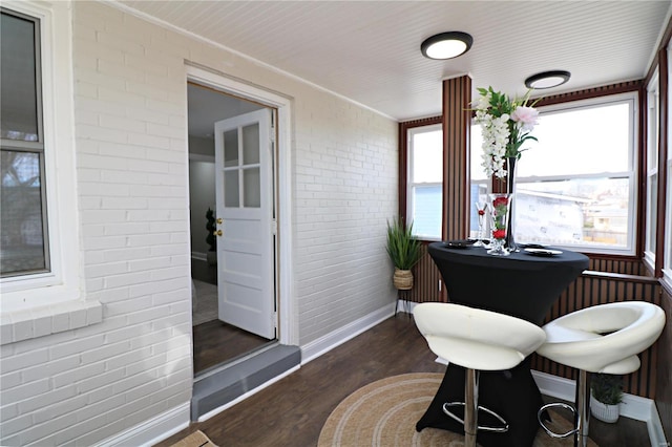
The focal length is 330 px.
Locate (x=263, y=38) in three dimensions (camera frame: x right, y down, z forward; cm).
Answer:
(-50, -127, 227)

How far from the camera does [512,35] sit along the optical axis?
7.31 ft

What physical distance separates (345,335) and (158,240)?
2.23 m

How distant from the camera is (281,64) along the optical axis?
2.69m

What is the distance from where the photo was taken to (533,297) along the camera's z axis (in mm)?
1713

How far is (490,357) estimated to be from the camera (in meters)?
1.41

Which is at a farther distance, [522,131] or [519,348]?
[522,131]

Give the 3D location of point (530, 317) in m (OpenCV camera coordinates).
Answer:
(1.03, 0.50, 1.76)

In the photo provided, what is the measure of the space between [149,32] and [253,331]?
8.52 ft

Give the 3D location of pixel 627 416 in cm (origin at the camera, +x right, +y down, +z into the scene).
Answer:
(200, 132, 227)

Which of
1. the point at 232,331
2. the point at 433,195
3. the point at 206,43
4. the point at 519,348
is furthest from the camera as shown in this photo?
the point at 433,195

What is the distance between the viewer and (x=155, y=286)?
6.76 feet

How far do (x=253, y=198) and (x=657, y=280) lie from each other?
315cm

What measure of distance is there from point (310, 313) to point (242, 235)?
3.44 feet

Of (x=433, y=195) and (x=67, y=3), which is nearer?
(x=67, y=3)

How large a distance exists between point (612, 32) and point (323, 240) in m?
2.66

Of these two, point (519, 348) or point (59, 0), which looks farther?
point (59, 0)

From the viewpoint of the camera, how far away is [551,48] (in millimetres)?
2420

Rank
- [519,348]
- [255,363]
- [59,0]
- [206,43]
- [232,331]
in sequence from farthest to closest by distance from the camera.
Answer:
[232,331] > [255,363] > [206,43] > [59,0] > [519,348]

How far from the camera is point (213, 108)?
14.1 ft

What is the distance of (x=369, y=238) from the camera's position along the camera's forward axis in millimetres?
3939

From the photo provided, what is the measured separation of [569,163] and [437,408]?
9.17 feet

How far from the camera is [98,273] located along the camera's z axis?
182 cm
